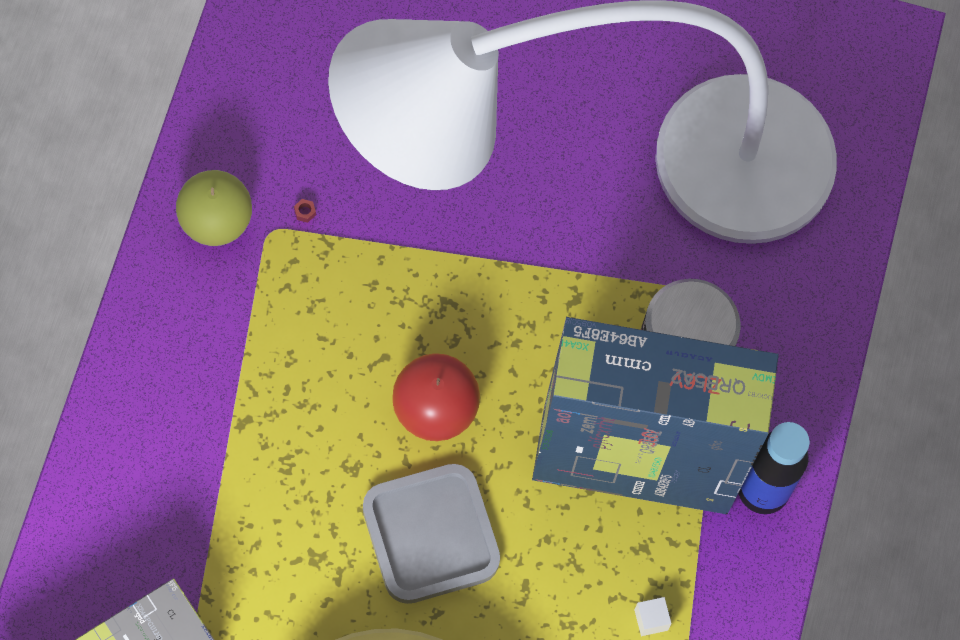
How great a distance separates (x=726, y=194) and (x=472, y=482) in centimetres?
32.8

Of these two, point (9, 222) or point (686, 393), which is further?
point (9, 222)

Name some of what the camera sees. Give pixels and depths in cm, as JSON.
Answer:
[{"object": "tray", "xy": [431, 533], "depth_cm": 206.7}, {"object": "nut", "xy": [304, 204], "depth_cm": 216.0}]

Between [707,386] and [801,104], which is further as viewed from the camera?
[801,104]

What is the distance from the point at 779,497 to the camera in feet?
6.730

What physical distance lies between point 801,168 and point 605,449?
1.124 feet

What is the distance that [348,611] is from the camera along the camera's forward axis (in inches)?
80.47

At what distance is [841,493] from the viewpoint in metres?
2.921

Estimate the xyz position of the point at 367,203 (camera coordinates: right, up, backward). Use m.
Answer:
(-0.093, 0.096, -2.169)

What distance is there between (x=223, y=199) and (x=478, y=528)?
0.333 m

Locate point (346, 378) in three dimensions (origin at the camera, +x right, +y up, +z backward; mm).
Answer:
(-107, -47, -2112)

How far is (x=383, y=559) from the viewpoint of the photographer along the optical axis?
2.048m

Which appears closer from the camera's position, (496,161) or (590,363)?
(590,363)

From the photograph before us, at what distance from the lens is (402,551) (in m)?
2.060

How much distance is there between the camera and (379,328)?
2.129 metres

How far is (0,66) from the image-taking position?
3.048 meters

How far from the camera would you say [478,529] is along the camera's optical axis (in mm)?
2070

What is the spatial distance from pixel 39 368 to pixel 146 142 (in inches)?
11.75
